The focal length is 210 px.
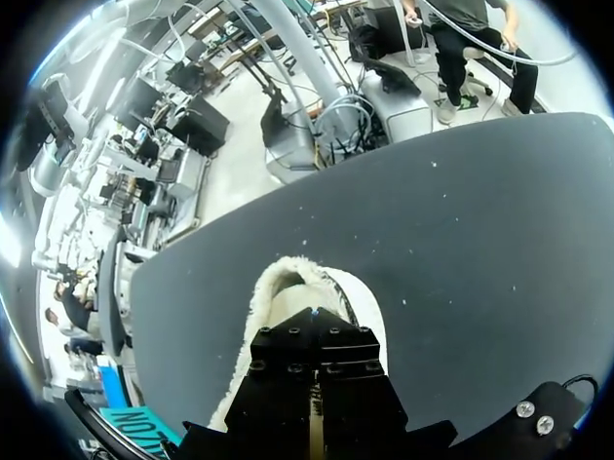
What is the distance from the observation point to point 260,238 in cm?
19.7

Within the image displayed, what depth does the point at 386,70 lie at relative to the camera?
599 mm

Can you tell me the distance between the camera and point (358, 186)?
0.539 ft

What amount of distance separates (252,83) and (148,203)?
192.9 centimetres

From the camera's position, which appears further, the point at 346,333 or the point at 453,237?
the point at 453,237

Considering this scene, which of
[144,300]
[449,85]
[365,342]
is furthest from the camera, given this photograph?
[449,85]

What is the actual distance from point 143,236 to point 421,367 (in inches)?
125.10

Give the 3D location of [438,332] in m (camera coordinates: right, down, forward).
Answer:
(0.085, 0.067, 0.102)

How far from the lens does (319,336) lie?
82mm

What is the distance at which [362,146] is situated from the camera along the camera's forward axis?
903 mm

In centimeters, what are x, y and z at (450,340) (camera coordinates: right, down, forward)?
(9.4, 7.2, 9.6)

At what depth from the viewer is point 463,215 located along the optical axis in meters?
0.116

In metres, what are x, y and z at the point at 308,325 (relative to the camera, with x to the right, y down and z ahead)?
(0.000, 0.046, 0.093)

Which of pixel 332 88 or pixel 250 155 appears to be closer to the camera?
pixel 332 88

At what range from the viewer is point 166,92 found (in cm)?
269.2

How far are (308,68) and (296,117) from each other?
29.0 cm

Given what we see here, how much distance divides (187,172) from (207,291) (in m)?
1.738

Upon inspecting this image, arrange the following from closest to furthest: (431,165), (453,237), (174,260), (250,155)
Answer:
(453,237) → (431,165) → (174,260) → (250,155)

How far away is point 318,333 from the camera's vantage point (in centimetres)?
8.4

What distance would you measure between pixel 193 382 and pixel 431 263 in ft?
1.001

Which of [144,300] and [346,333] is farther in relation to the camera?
[144,300]

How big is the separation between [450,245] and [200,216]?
5.776ft

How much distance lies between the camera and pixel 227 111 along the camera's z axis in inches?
82.56
